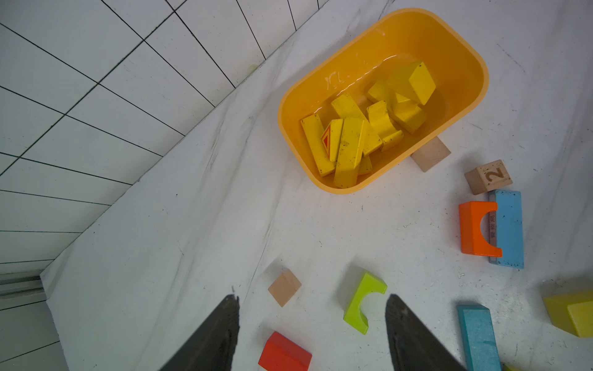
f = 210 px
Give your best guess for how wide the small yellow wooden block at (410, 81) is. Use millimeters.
Something like 52 millimeters.

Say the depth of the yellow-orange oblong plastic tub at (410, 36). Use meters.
0.304 meters, roughly.

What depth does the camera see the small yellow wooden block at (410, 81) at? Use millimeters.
249 millimeters.

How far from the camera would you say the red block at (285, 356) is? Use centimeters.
Somewhere near 25.5 centimeters.

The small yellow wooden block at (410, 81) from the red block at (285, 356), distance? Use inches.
About 13.7 inches, straight-line.

